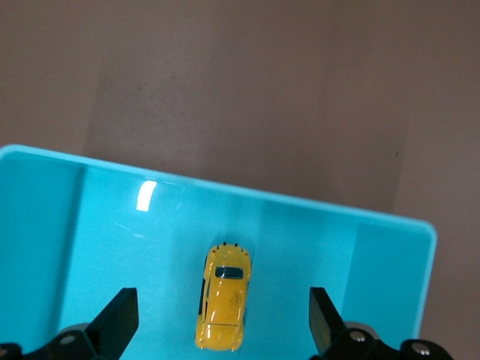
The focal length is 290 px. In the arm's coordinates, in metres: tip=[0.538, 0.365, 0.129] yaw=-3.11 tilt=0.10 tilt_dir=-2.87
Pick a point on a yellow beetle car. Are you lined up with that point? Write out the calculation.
Yellow beetle car: at (227, 271)
Where the gripper would land: (219, 235)
Error right in the picture ≈ 0.005 m
Error up in the picture ≈ -0.024 m
Picture right, in the arm's axes = (cos(yaw), sin(yaw)) = (cos(-3.11), sin(-3.11)) = (-1.000, -0.032)
Picture up, in the arm's axes = (-sin(yaw), cos(yaw)) = (0.032, -1.000)
Move = error right * picture right + error up * picture up = 0.005 * (-1.000, -0.032) + (-0.024) * (0.032, -1.000) = (-0.006, 0.024) m
Target = tip + move = (0.538, 0.365) + (-0.006, 0.024) = (0.532, 0.389) m
Length of the move = sqrt((-0.006)^2 + 0.024^2) = 0.025 m
Lined up (within 0.02 m)? 0.025 >= 0.02, so no
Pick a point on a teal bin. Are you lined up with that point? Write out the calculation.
Teal bin: at (92, 228)
Where the gripper would land: (219, 235)
Error right in the picture ≈ -0.125 m
Error up in the picture ≈ 0.012 m
Picture right, in the arm's axes = (cos(yaw), sin(yaw)) = (cos(-3.11), sin(-3.11)) = (-1.000, -0.032)
Picture up, in the arm's axes = (-sin(yaw), cos(yaw)) = (0.032, -1.000)
Move = error right * picture right + error up * picture up = -0.125 * (-1.000, -0.032) + 0.012 * (0.032, -1.000) = (0.125, -0.008) m
Target = tip + move = (0.538, 0.365) + (0.125, -0.008) = (0.663, 0.357) m
Length of the move = sqrt(0.125^2 + (-0.008)^2) = 0.125 m
Lined up (within 0.02 m)? 0.125 >= 0.02, so no
